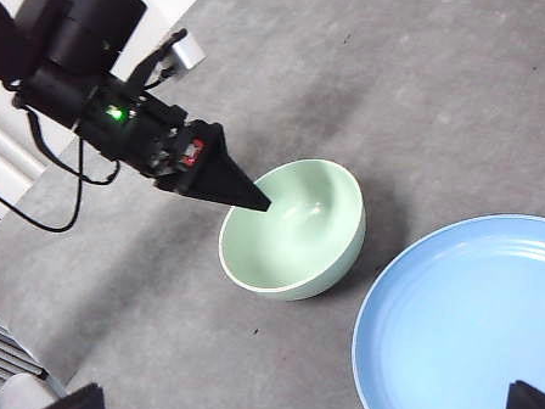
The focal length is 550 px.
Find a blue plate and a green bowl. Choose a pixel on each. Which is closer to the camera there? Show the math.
Blue plate: pixel (496, 301), depth ≈ 40.2 cm
Green bowl: pixel (286, 252), depth ≈ 51.0 cm
Comparison: 40.2 < 51.0
Closer to the camera: blue plate
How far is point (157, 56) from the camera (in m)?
0.41
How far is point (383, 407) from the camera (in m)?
0.39
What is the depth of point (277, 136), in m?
0.61
